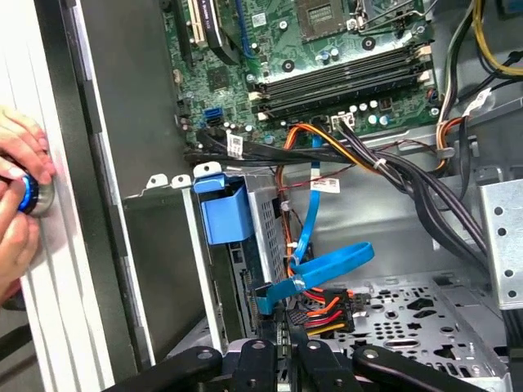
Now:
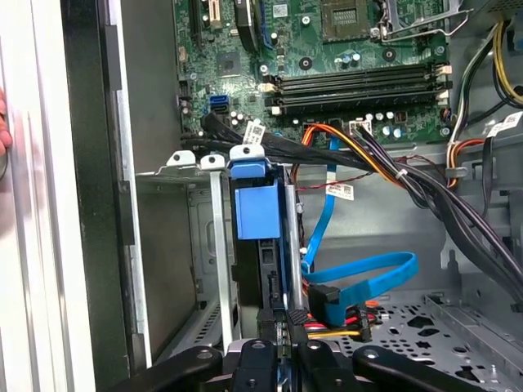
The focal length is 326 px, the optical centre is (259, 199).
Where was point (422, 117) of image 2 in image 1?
[409, 100]
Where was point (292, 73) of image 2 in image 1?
[277, 78]
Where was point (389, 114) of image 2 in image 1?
[372, 103]
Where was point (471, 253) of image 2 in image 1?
[441, 239]
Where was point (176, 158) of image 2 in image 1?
[153, 181]
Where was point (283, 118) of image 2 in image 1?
[273, 121]
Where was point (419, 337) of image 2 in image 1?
[413, 319]
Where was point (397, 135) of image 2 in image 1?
[384, 122]
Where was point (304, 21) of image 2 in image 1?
[282, 26]
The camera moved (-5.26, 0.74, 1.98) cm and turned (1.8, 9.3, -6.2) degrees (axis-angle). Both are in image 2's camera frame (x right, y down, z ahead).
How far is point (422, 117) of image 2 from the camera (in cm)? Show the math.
In image 1: (409, 100)
Lens distortion: small
Corrected for the turn = (409, 100) rotated by (-1.8, -9.3, 6.2) degrees = (356, 129)
Shift in x = 356 - 422 = -66 px
Pixels from centre = 356 - 259 = 97 px
Depth = (focal length × move right - pixels from centre × move ahead) / shift = (326 × (-5.26) - 97 × 1.98) / (-66) = (-1714.76 - 192.06) / (-66) = -1906.82 / (-66) = 28.9 cm
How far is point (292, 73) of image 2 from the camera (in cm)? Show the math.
In image 1: (277, 78)
Lens distortion: small
Corrected for the turn = (277, 78) rotated by (-1.8, -9.3, 6.2) degrees = (236, 89)
Shift in x = 236 - 292 = -56 px
Pixels from centre = 236 - 259 = -23 px
Depth = (focal length × move right - pixels from centre × move ahead) / shift = (326 × (-5.26) - (-23) × 1.98) / (-56) = (-1714.76 - (-45.54)) / (-56) = -1669.22 / (-56) = 29.8 cm
